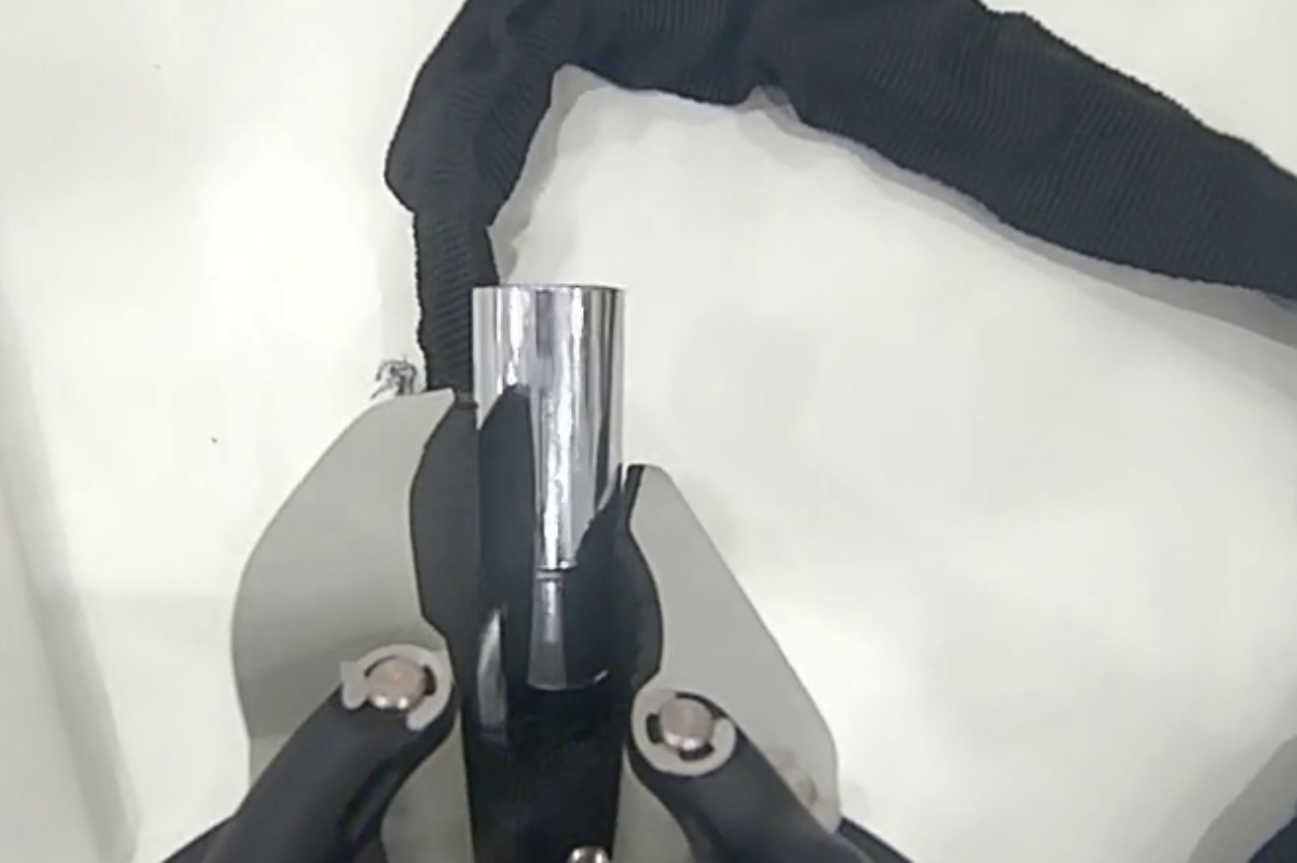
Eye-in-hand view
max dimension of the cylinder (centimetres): 5.0
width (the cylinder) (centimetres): 1.7
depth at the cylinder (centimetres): 11.7
